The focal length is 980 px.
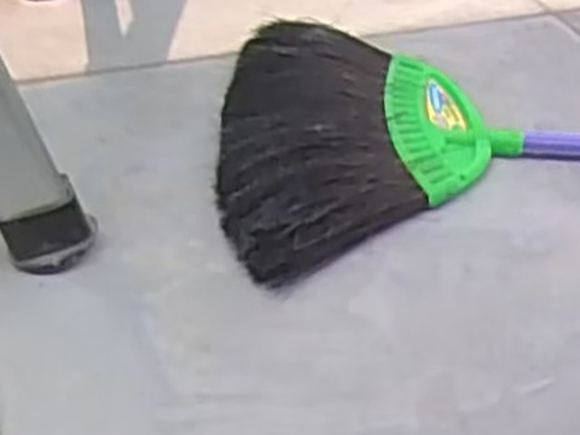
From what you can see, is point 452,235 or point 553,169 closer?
point 452,235

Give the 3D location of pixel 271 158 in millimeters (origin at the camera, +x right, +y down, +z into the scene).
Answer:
(-12, -44, 732)

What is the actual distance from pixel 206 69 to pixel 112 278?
1.011 feet

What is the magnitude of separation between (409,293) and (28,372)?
23.2cm

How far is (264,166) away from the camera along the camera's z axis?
2.373 ft

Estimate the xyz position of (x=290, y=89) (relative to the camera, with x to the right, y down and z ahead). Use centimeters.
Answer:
(0.1, -10.7, 82.1)

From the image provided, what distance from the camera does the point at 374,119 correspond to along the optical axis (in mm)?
806

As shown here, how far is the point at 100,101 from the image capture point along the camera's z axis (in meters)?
0.886

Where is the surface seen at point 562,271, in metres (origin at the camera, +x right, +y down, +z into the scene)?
(0.189, 0.039, 0.667)

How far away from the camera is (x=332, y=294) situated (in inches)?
25.82

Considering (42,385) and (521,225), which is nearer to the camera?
(42,385)

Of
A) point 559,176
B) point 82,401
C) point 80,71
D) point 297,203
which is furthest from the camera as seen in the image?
point 80,71

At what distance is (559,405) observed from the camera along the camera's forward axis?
0.567 meters

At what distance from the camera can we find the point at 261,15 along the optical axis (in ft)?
3.412

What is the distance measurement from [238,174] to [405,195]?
0.122 metres

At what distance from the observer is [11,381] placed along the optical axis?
0.604 meters

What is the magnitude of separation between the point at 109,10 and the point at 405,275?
0.521m

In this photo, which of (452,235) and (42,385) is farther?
(452,235)

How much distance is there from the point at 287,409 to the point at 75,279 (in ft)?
0.603

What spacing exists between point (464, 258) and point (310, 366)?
14.1 centimetres

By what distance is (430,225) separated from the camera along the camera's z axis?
0.714 m

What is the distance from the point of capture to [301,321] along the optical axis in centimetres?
63.5

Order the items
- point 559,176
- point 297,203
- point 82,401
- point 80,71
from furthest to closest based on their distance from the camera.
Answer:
1. point 80,71
2. point 559,176
3. point 297,203
4. point 82,401
